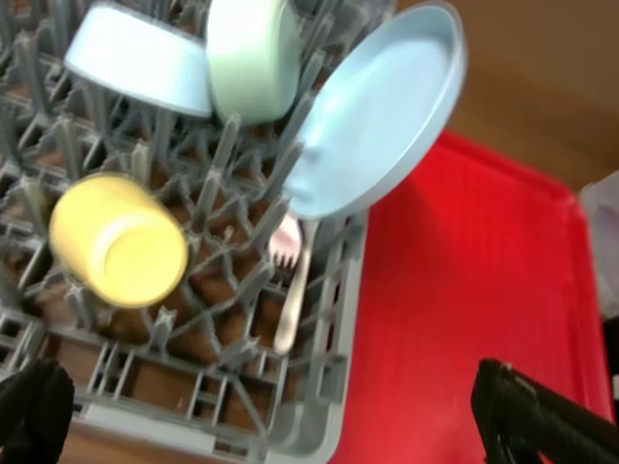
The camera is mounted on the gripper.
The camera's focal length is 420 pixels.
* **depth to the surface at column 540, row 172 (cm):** 57.3
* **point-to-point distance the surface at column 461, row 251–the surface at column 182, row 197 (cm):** 29.6
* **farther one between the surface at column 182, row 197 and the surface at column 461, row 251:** surface at column 461, row 251
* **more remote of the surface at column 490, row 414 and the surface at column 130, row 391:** surface at column 130, row 391
